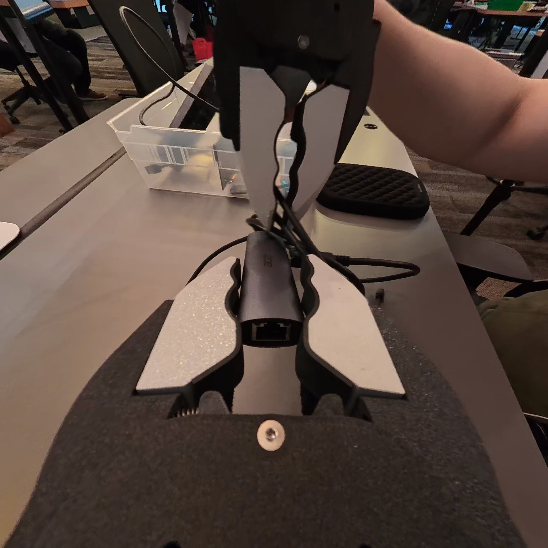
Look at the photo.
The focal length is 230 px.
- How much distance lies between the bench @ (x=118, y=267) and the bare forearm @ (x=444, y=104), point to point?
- approx. 15.6 in
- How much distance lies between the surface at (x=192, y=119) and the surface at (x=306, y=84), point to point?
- approx. 12.4 in
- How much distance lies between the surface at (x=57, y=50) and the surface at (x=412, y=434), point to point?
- approx. 132.9 in
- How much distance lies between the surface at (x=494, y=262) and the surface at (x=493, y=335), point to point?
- approx. 8.8 in
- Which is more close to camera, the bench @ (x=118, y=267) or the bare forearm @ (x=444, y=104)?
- the bare forearm
